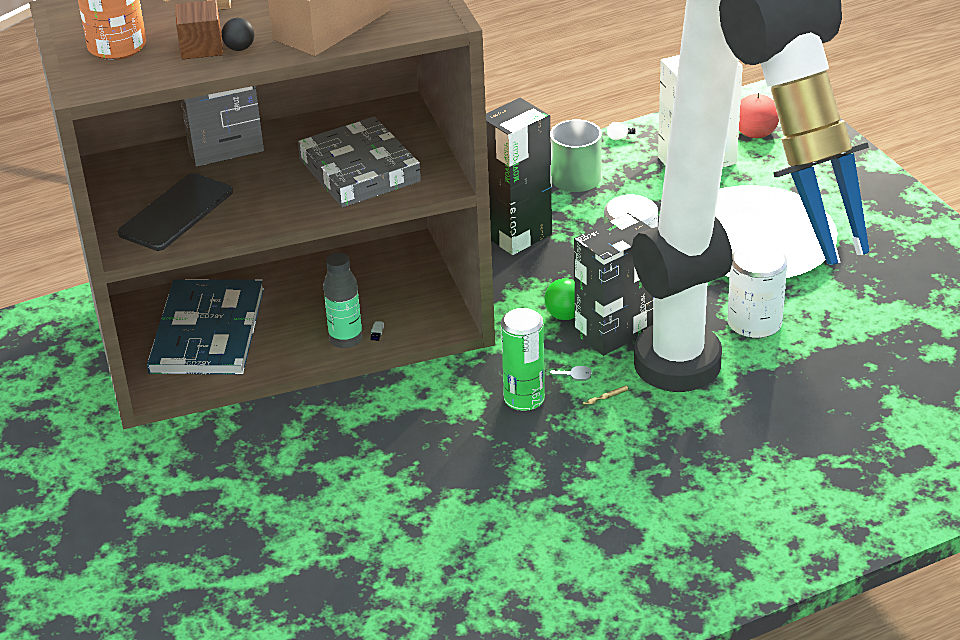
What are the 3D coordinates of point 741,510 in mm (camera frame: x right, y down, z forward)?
(315, 229, 2181)

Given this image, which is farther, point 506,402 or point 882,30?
point 882,30

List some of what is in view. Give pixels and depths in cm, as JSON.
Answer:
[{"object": "mug", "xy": [576, 155], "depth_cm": 268.0}]

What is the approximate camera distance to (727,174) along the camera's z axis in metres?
2.743

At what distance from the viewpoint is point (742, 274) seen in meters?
2.375

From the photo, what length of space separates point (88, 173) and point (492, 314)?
1.837 feet

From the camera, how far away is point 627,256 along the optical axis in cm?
234.3

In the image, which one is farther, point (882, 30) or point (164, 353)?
point (882, 30)

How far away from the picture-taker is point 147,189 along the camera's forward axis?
2323mm

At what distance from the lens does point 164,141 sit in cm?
241.1

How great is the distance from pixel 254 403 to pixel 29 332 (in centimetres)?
36.6

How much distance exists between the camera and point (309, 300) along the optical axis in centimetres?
250.9

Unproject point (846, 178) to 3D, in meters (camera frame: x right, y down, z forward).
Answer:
(0.388, -0.150, 1.919)

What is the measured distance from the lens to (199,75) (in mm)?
2087

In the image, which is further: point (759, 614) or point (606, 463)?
point (606, 463)

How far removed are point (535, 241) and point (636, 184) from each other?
21.2 cm

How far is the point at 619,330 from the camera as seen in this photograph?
241.0cm

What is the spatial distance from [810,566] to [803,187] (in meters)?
0.470
